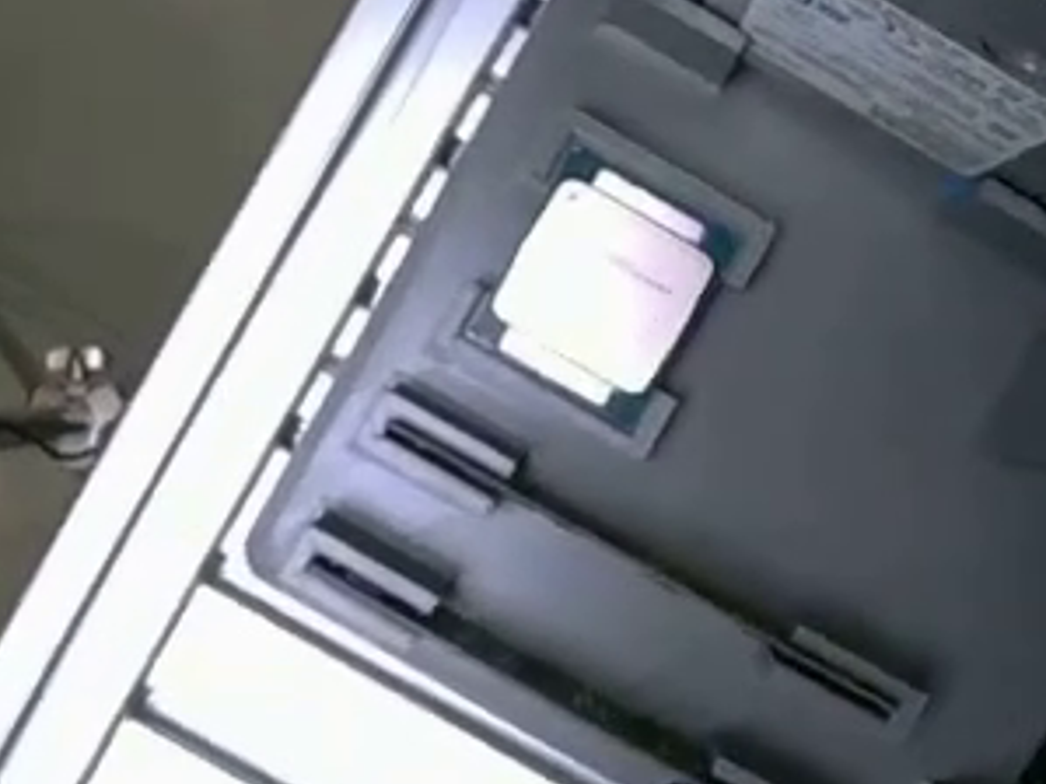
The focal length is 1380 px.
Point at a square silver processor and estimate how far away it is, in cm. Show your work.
Pixel: (606, 285)
Edge pixels: (552, 378), (653, 198)
Apparent size = sqrt((653 - 552)^2 + (378 - 198)^2) = 206 px
Real size: about 4.8 cm
Depth = focal length * real size / apparent size = 1380 * 4.8 / 206 = 32.2 cm
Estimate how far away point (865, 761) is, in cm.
33.6
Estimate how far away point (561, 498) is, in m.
0.33
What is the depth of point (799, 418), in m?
0.33
